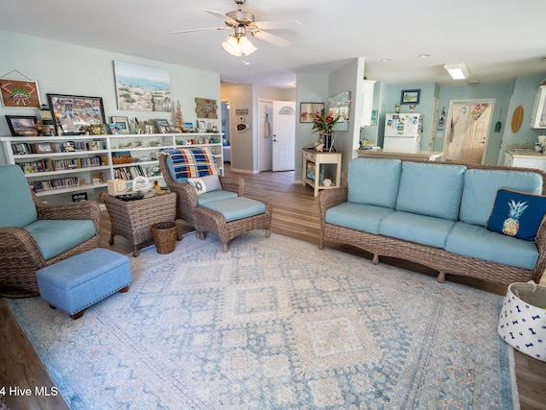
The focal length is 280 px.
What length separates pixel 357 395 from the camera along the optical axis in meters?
1.38

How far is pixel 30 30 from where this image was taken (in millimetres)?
3570

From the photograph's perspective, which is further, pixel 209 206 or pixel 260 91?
pixel 260 91

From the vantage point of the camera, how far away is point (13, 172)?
2.48m

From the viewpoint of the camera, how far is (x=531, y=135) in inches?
246

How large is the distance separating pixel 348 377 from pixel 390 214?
1.68 m

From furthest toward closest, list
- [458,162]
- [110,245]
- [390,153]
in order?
[390,153]
[110,245]
[458,162]

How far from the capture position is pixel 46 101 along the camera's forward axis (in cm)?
403

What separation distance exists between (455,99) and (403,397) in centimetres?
857

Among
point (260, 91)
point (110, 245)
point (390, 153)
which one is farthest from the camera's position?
point (260, 91)

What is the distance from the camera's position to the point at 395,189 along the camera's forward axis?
2.91 metres

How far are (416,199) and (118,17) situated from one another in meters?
3.64

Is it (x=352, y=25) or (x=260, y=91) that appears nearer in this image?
(x=352, y=25)

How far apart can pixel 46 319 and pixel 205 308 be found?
1048 millimetres

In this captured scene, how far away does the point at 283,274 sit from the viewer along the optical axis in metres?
2.53

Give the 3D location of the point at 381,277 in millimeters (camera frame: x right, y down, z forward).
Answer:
(947, 628, 2464)

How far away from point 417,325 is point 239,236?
6.87 ft

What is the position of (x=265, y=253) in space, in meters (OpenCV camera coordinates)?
(-0.08, 0.50, 2.95)

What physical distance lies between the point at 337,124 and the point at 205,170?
3.10 meters

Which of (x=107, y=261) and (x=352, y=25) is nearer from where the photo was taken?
(x=107, y=261)

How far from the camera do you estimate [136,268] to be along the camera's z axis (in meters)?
2.62

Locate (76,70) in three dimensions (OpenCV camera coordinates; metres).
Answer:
(-2.91, -1.99, 4.26)

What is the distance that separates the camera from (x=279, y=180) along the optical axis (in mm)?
7217
